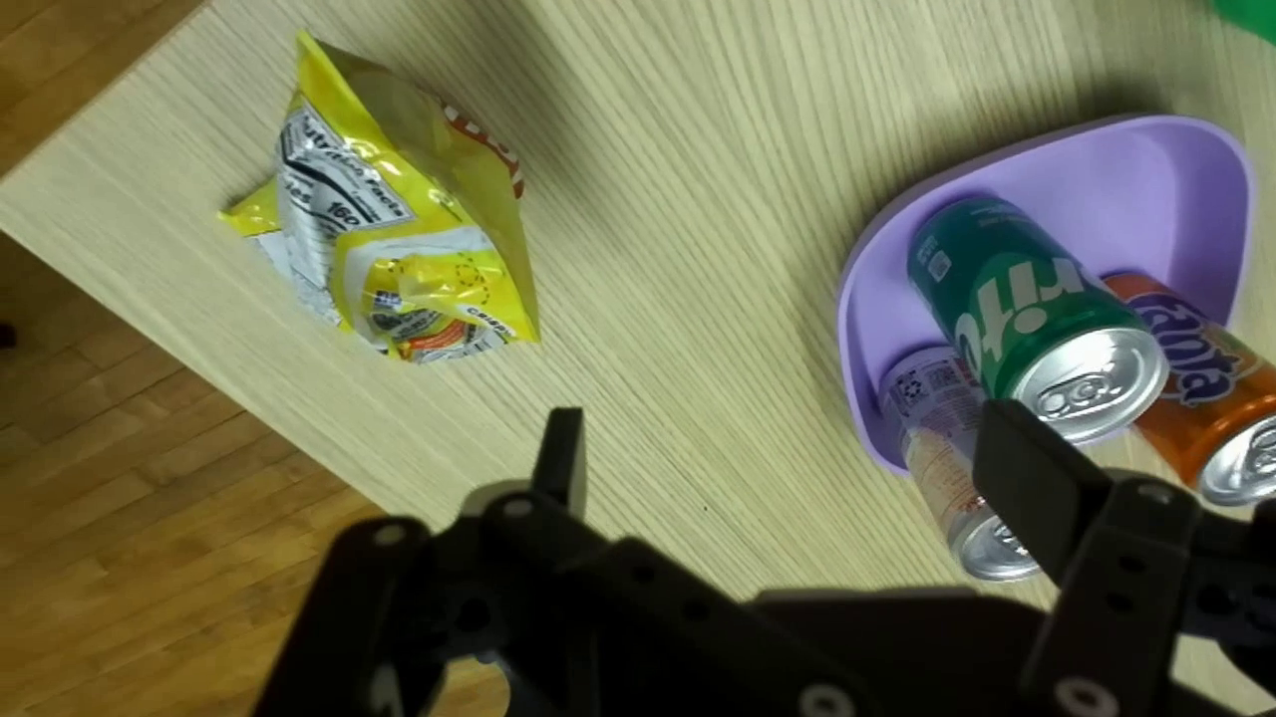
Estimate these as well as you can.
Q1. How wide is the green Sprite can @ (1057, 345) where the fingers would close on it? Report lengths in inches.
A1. 2.1 inches

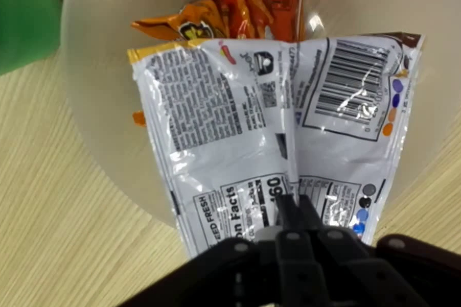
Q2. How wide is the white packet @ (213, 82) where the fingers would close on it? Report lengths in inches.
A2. 2.5 inches

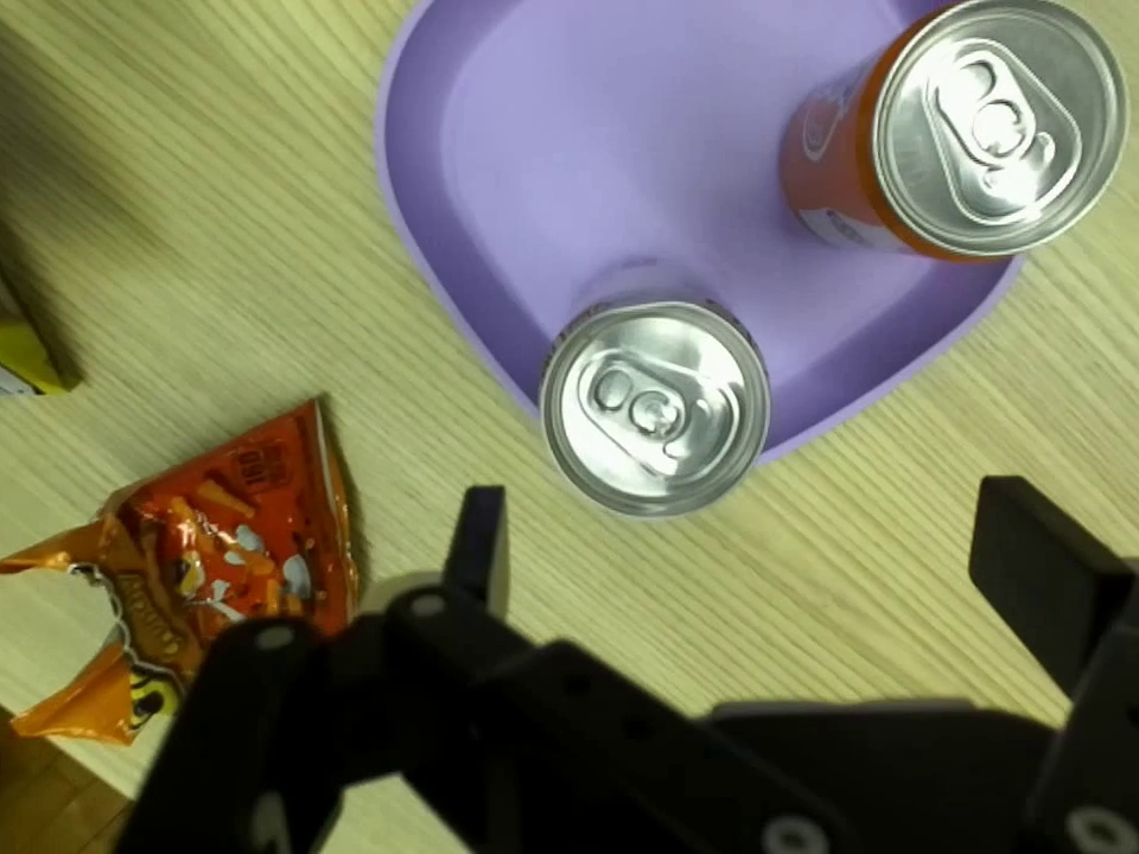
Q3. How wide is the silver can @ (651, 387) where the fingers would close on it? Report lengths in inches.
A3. 2.0 inches

